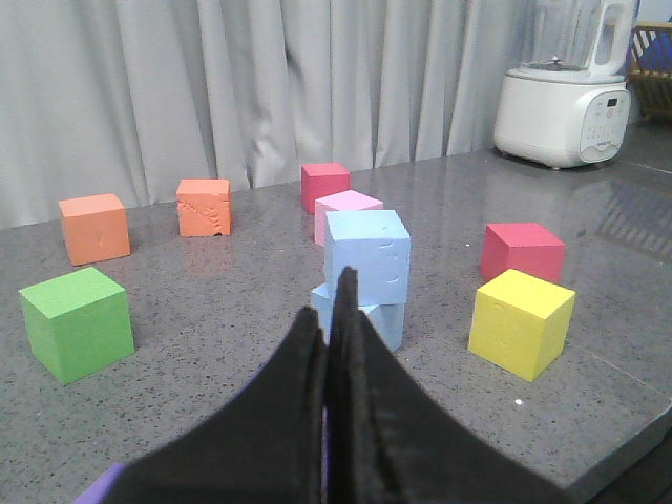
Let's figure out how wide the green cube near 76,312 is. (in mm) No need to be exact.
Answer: 81 millimetres.
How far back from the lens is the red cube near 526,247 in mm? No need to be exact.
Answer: 526 millimetres.
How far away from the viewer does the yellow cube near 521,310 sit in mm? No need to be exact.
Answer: 413 millimetres.
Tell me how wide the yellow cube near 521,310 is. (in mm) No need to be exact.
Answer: 83 millimetres.
